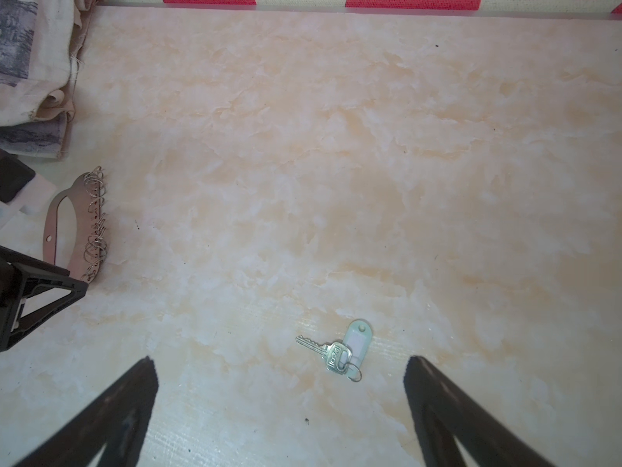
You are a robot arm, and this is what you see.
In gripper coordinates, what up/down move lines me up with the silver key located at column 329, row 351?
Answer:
Down 4.9 in
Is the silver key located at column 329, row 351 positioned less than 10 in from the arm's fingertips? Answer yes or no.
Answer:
Yes
